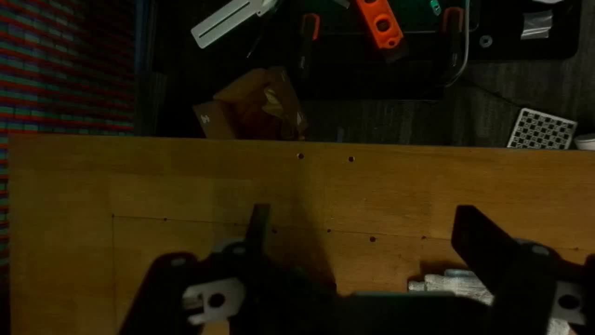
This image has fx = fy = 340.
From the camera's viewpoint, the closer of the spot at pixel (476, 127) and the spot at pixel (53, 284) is the spot at pixel (53, 284).
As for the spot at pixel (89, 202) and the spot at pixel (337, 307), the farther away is the spot at pixel (89, 202).
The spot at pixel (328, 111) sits 1342 mm from the camera.
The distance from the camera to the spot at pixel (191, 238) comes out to 599 mm.
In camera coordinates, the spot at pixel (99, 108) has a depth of 1144 mm.
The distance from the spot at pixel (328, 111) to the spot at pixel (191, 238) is 875 mm.
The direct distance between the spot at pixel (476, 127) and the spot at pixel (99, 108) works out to 1330 mm.
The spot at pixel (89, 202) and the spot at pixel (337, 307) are 675 mm apart.
